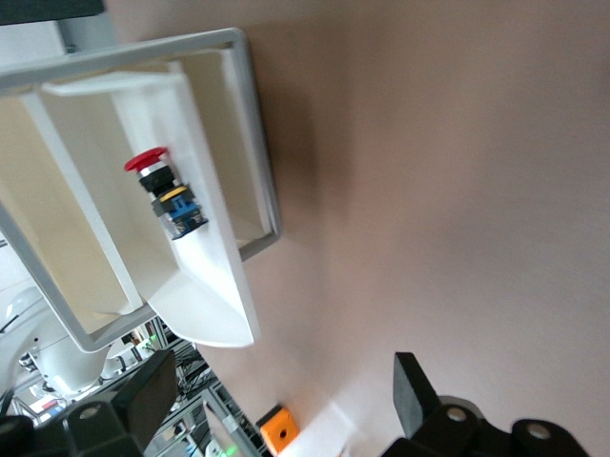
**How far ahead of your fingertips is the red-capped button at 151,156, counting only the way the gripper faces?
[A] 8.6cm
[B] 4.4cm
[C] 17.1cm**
C

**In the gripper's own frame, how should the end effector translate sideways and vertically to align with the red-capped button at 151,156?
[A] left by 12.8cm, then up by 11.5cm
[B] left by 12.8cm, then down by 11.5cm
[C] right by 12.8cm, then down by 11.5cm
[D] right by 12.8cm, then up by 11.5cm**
A

